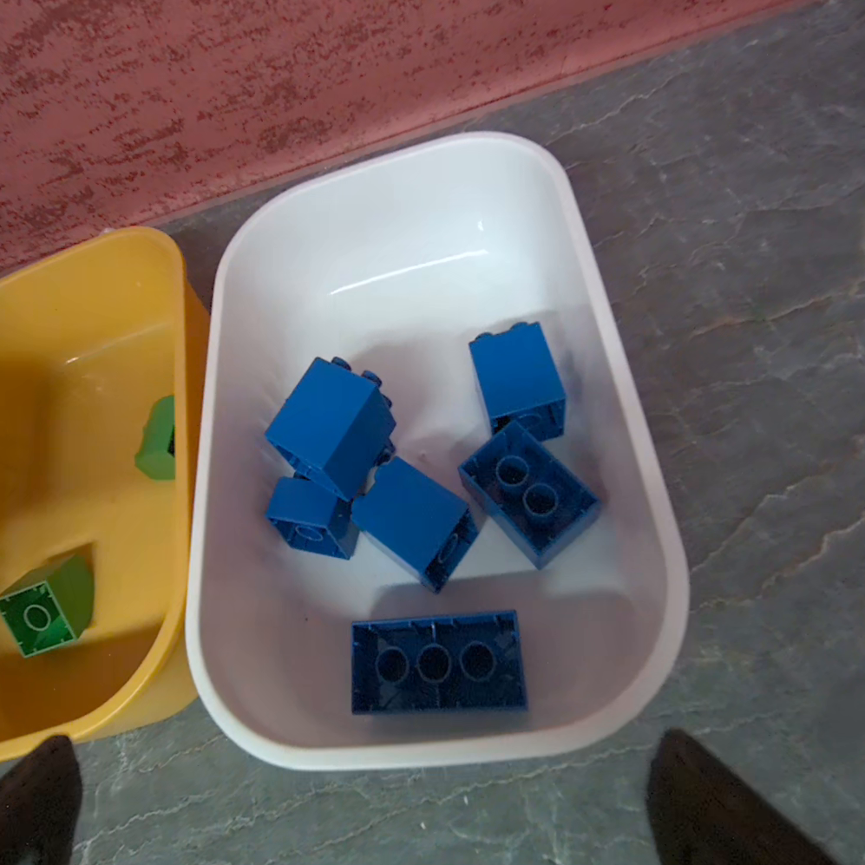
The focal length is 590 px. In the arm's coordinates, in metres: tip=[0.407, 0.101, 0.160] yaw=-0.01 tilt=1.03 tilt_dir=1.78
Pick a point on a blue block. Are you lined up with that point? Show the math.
Blue block: pixel (427, 662)
Going straight down, the gripper lands at: (487, 790)
Gap right in the picture ≈ -0.014 m
Gap up in the picture ≈ 0.040 m
Picture right, in the arm's axes = (cos(yaw), sin(yaw)) = (cos(-0.01), sin(-0.01)) = (1.000, -0.010)
Picture up, in the arm's axes = (-sin(yaw), cos(yaw)) = (0.010, 1.000)
Move = gap right × picture right + gap up × picture up = -0.014 × (1.000, -0.010) + 0.040 × (0.010, 1.000) = (-0.014, 0.040) m
New position = tip + move = (0.407, 0.101) + (-0.014, 0.040) = (0.393, 0.141) m
Length of the move = √((-0.014)² + 0.040²) = 0.042 m
Lined up (within 0.02 m)? 0.042 ≥ 0.02, so no
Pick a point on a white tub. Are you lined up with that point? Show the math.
White tub: pixel (427, 246)
Going straight down, the gripper lands at: (487, 790)
Gap right in the picture ≈ 0.000 m
Gap up in the picture ≈ 0.239 m
Picture right, in the arm's axes = (cos(yaw), sin(yaw)) = (cos(-0.01), sin(-0.01)) = (1.000, -0.010)
Picture up, in the arm's axes = (-sin(yaw), cos(yaw)) = (0.010, 1.000)
Move = gap right × picture right + gap up × picture up = 0.000 × (1.000, -0.010) + 0.239 × (0.010, 1.000) = (0.002, 0.239) m
New position = tip + move = (0.407, 0.101) + (0.002, 0.239) = (0.409, 0.340) m
Length of the move = √(0.002² + 0.239²) = 0.239 m
Lined up (within 0.02 m)? 0.239 ≥ 0.02, so no
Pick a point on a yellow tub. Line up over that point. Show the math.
Yellow tub: pixel (56, 358)
Going straight down, the gripper lands at: (487, 790)
Gap right in the picture ≈ -0.243 m
Gap up in the picture ≈ 0.229 m
Picture right, in the arm's axes = (cos(yaw), sin(yaw)) = (cos(-0.01), sin(-0.01)) = (1.000, -0.010)
Picture up, in the arm's axes = (-sin(yaw), cos(yaw)) = (0.010, 1.000)
Move = gap right × picture right + gap up × picture up = -0.243 × (1.000, -0.010) + 0.229 × (0.010, 1.000) = (-0.241, 0.231) m
New position = tip + move = (0.407, 0.101) + (-0.241, 0.231) = (0.166, 0.332) m
Length of the move = √((-0.241)² + 0.231²) = 0.334 m
Lined up before moving (within 0.02 m)? 0.334 ≥ 0.02, so no
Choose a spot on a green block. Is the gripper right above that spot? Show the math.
Green block: pixel (45, 608)
Going straight down, the gripper lands at: (487, 790)
Gap right in the picture ≈ -0.198 m
Gap up in the picture ≈ 0.073 m
Picture right, in the arm's axes = (cos(yaw), sin(yaw)) = (cos(-0.01), sin(-0.01)) = (1.000, -0.010)
Picture up, in the arm's axes = (-sin(yaw), cos(yaw)) = (0.010, 1.000)
Move = gap right × picture right + gap up × picture up = -0.198 × (1.000, -0.010) + 0.073 × (0.010, 1.000) = (-0.197, 0.075) m
New position = tip + move = (0.407, 0.101) + (-0.197, 0.075) = (0.210, 0.176) m
Length of the move = √((-0.197)² + 0.075²) = 0.211 m
Lined up (within 0.02 m)? 0.211 ≥ 0.02, so no
